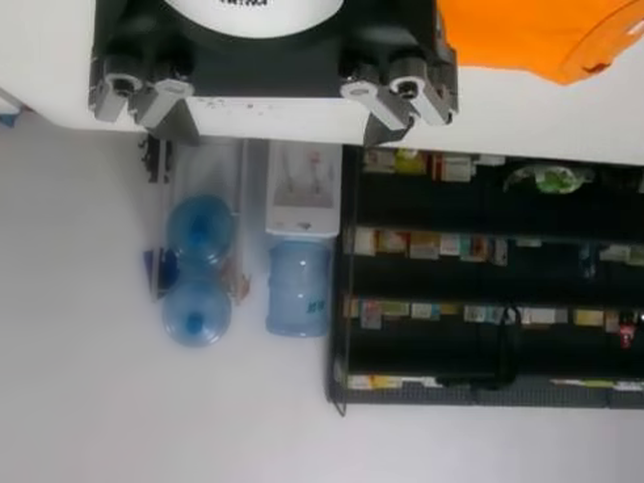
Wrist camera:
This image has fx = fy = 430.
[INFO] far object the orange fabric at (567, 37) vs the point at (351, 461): The point at (351, 461)
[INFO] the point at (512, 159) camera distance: 2.06 meters
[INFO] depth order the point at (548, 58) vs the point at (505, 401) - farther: The point at (505, 401)
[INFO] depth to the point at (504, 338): 1.88 meters
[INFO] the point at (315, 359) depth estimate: 2.09 meters
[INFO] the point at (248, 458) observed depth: 2.00 meters
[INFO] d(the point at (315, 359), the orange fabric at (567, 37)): 1.87 meters
